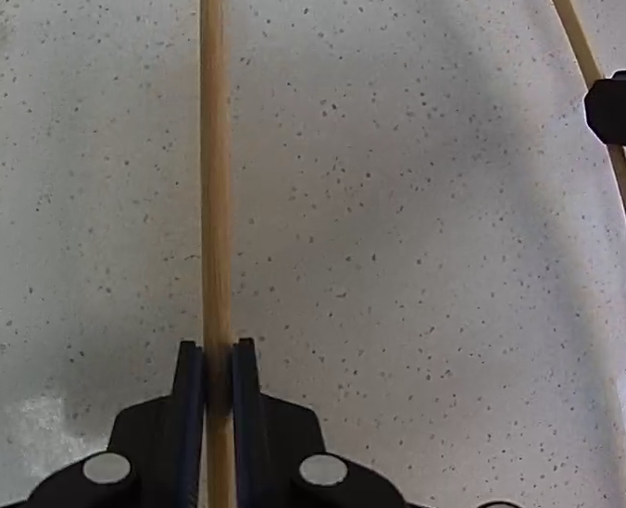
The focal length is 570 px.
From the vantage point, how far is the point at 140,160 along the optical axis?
14.8cm

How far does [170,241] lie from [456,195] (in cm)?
8.5

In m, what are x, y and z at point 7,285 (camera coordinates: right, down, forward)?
(-0.082, 0.009, 0.138)

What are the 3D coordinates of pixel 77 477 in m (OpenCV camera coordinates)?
(-0.032, 0.032, 0.070)

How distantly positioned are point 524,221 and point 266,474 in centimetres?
12.7

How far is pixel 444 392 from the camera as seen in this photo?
164 mm

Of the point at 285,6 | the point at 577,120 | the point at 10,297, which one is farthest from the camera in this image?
the point at 577,120

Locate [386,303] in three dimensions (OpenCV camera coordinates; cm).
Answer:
(2.1, 1.4, 16.1)

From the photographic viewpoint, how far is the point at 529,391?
17.0 centimetres

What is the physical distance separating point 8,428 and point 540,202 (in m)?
0.174

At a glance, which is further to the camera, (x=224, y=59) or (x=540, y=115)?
(x=540, y=115)

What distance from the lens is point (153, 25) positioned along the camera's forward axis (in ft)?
0.494

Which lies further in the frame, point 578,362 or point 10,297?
point 578,362

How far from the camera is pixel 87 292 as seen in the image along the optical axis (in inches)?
5.63

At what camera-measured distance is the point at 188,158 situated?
15.1 centimetres

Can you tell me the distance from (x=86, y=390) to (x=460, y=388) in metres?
0.108

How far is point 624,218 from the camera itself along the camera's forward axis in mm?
183

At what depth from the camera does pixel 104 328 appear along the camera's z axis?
0.144 meters

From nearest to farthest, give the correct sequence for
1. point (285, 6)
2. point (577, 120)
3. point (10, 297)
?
point (10, 297) < point (285, 6) < point (577, 120)

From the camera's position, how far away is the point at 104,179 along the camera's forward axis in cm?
14.6

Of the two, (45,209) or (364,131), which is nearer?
(45,209)

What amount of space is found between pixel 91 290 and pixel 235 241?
0.041m
